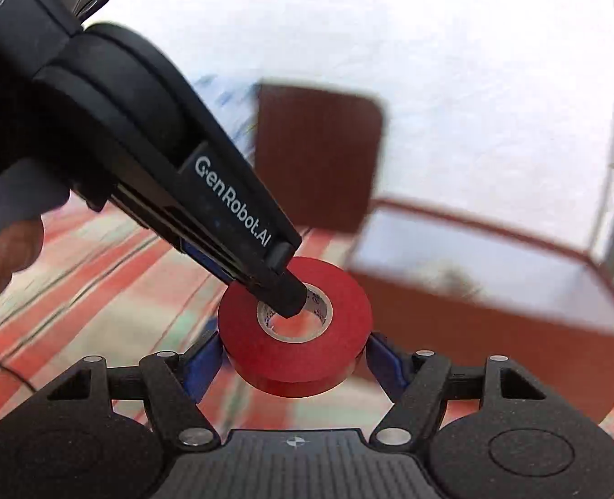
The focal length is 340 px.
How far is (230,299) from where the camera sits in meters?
0.13

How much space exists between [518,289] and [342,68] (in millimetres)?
419

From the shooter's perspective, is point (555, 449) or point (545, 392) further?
point (545, 392)

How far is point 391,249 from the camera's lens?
1.266ft

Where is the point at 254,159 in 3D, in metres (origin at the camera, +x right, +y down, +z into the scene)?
(-0.086, -0.151, 0.543)

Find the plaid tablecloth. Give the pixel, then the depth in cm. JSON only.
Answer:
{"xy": [120, 265], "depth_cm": 38.2}

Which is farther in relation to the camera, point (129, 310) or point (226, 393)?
point (129, 310)

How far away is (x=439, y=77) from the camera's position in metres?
0.47

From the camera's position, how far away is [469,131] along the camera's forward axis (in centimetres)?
49.6

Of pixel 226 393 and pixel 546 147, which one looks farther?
pixel 546 147

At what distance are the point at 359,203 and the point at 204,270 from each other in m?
0.27

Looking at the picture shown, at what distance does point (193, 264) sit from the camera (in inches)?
16.17

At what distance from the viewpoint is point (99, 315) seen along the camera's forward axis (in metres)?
0.28

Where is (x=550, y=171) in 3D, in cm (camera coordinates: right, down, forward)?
(44.6, -14.5, 48.7)

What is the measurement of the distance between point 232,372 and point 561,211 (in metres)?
0.63

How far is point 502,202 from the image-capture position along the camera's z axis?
525 mm

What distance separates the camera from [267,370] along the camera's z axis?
4.37 inches

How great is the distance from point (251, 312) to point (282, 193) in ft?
1.46
